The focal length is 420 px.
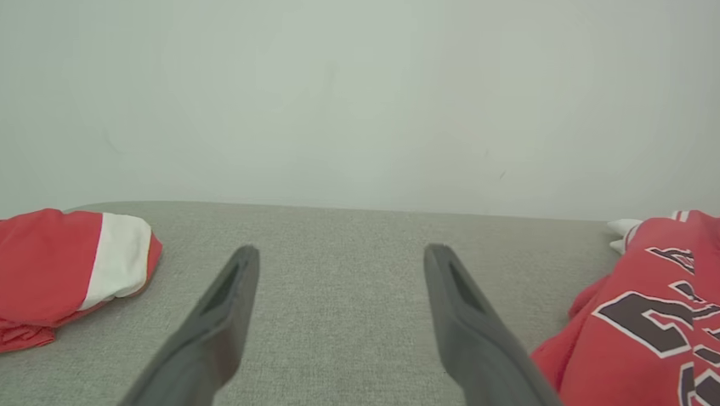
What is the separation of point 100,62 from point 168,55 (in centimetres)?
9.4

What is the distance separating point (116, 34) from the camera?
21.28 inches

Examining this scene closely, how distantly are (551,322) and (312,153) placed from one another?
0.412 meters

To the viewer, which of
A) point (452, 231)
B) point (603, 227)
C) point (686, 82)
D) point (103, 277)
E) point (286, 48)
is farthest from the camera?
point (686, 82)

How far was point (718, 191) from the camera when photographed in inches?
26.86

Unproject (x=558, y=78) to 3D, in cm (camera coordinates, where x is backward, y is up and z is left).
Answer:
(-60.5, 17.2, -27.6)

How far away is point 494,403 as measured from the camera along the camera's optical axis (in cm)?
6.8

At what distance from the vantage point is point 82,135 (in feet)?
1.894

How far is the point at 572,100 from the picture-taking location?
2.025 ft

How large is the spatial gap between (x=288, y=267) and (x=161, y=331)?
11.1 cm

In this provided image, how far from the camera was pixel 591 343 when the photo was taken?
0.217m

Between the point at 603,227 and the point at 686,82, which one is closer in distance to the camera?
the point at 603,227

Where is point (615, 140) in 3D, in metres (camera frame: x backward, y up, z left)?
(-0.642, 0.093, -0.381)

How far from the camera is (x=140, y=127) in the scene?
1.905 ft

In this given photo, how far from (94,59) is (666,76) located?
0.795 m

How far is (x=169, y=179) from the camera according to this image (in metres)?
0.608

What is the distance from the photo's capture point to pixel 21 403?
0.203m

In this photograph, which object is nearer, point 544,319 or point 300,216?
point 544,319

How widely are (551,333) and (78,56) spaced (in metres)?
0.643

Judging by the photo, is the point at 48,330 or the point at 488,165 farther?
the point at 488,165

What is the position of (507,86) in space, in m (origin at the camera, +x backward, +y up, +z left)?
(-0.603, 0.161, -0.206)

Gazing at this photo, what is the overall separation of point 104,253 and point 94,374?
0.302 ft

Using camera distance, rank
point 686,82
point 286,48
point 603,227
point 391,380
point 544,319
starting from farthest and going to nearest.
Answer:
point 686,82, point 286,48, point 603,227, point 544,319, point 391,380
